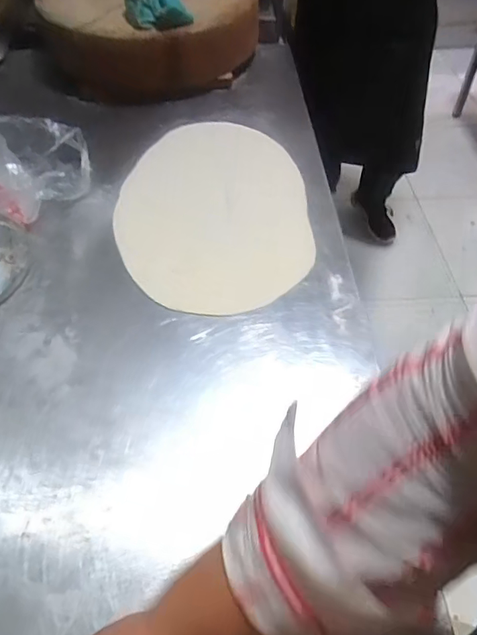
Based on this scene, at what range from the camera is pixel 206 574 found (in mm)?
326

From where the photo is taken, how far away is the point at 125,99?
0.933 meters

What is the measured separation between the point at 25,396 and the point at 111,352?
0.316ft

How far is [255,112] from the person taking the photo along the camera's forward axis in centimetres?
84.8

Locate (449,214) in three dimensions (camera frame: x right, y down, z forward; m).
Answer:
(0.752, -0.370, 1.796)

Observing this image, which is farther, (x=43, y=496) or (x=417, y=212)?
(x=417, y=212)

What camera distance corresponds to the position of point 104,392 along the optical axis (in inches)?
20.79

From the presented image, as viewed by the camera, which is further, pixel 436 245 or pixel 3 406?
pixel 436 245

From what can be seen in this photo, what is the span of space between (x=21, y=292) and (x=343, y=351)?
1.260 feet

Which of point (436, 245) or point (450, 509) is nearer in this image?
point (450, 509)

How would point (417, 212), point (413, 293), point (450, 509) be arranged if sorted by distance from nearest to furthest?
point (450, 509), point (413, 293), point (417, 212)

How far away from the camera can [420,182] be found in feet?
6.018

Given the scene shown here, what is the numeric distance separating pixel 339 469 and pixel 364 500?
0.018m

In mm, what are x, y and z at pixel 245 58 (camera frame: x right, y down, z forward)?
(13, -491, 936)

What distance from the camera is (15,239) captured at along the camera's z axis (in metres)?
0.636

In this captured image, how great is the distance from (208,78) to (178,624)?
837mm

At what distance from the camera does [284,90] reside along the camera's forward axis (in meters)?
0.935

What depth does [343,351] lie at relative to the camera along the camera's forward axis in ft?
1.836

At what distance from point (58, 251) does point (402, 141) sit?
3.671 feet

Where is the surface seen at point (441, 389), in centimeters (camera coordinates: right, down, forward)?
(9.6, 3.4, 24.1)

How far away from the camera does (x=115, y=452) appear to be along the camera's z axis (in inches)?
19.25

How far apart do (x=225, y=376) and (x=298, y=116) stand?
54.4cm

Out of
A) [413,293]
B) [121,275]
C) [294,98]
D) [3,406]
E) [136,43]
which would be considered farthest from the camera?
[413,293]
